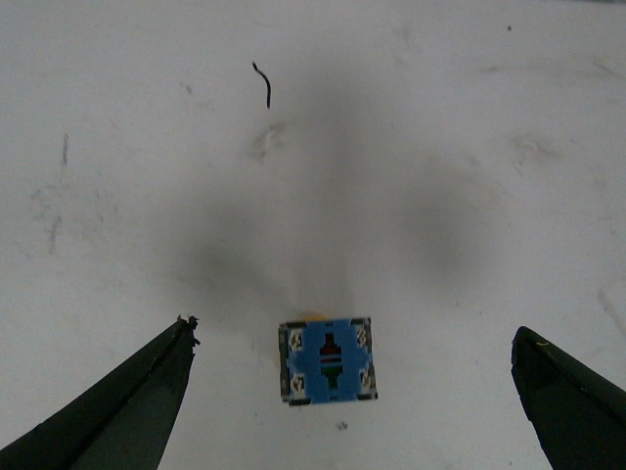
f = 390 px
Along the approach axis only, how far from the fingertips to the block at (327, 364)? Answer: It's 0.021 metres.
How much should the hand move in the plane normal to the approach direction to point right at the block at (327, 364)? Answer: Move 0.004 metres to the left and 0.039 metres down.
